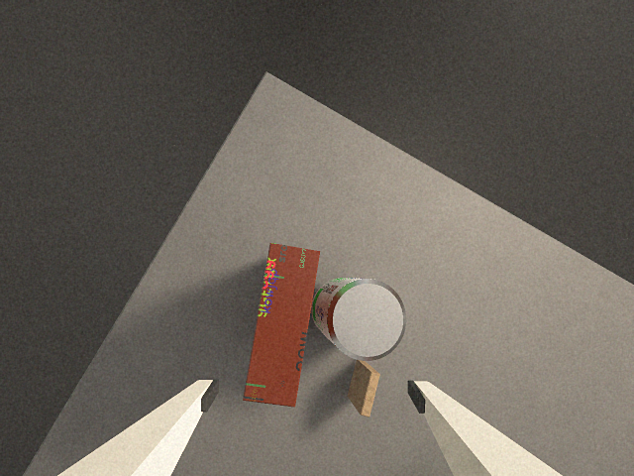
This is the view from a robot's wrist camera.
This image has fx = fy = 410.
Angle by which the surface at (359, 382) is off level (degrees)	90
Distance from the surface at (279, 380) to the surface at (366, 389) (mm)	164
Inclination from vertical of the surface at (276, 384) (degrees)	90
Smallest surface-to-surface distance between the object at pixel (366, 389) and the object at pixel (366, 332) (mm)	23
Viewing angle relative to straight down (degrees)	9
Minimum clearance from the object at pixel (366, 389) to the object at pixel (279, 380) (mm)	80
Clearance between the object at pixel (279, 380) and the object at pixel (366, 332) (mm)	23
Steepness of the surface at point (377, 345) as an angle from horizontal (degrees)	0
